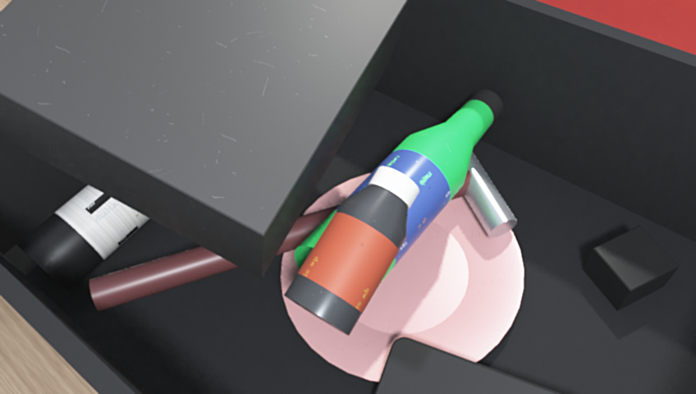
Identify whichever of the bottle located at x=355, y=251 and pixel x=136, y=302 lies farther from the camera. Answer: pixel x=136, y=302
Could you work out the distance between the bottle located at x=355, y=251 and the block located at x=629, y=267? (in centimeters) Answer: approximately 24.7 cm
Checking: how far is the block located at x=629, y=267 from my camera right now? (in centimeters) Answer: approximately 44.6 cm
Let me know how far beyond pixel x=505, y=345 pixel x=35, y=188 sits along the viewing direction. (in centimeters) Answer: approximately 9.0 cm
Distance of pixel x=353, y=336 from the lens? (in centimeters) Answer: approximately 46.2 cm
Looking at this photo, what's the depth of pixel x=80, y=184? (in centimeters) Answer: approximately 58.6 cm
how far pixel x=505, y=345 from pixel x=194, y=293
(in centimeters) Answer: approximately 26.9 cm
